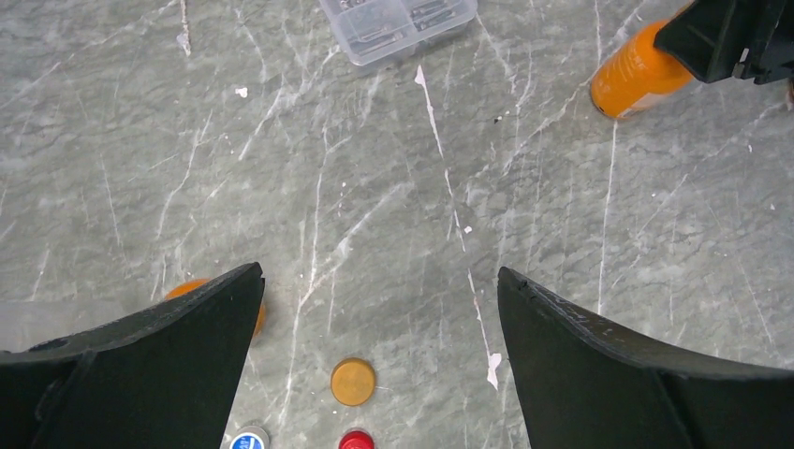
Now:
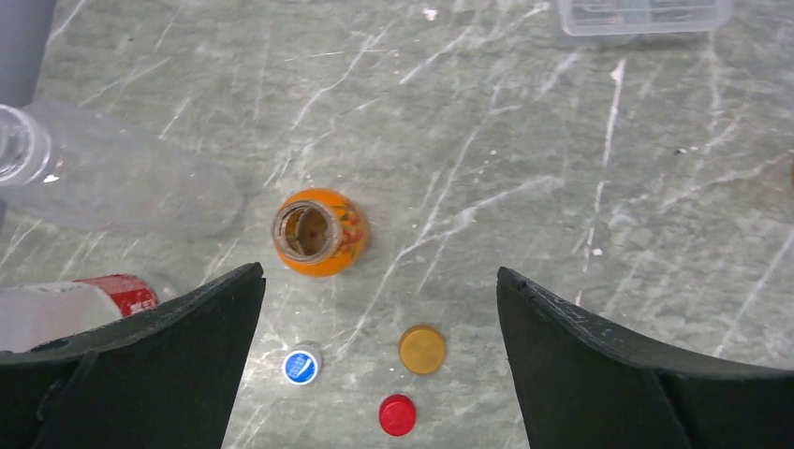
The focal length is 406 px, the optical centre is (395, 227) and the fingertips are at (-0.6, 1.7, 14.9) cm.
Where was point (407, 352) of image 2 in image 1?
[340, 390]
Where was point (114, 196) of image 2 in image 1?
out of view
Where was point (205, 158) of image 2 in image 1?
[84, 298]
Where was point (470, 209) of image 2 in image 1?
[344, 240]
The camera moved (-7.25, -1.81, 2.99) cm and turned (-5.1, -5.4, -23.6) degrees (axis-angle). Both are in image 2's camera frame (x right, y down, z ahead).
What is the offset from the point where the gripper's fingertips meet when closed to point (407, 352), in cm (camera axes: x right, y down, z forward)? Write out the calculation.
Same point in image 1: (340, 390)
Lens distortion: small
With the camera's turn undone = (340, 390) rotated by (5.1, 5.4, 23.6) degrees = (328, 322)
Disparity in x = 328 - 407 = -79 px
Pixels from centre = 328 - 395 = -67 px
Depth = (focal length * move right - pixels from centre * move ahead) / disparity = (406 * (-7.25) - (-67) * 2.99) / (-79) = (-2943.5 - (-200.33)) / (-79) = -2743.17 / (-79) = 34.7 cm
Right of the camera = (x - centre x) * depth / focal length = (407 - 395) * 34.7 / 406 = 1.0 cm
Down from the camera = (y - centre y) * depth / focal length = (352 - 227) * 34.7 / 406 = 10.7 cm
From the fingertips = (right, down, depth) - fingertips = (1.0, 10.7, 34.7) - (-0.6, 1.7, 14.9) = (1.6, 9.0, 19.8) cm
Would closing now pinch that exact spot? no
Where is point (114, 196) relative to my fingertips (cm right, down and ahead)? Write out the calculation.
Same point in image 1: out of view, so can't triangulate
Depth ≈ 19.5 cm
Right of the camera ≈ -13.7 cm
Down from the camera ≈ -1.5 cm
From the fingertips = (right, down, depth) - fingertips = (-13.7, -1.5, 19.5) - (-0.6, 1.7, 14.9) = (-13.1, -3.2, 4.6) cm
Would closing now pinch that exact spot? no
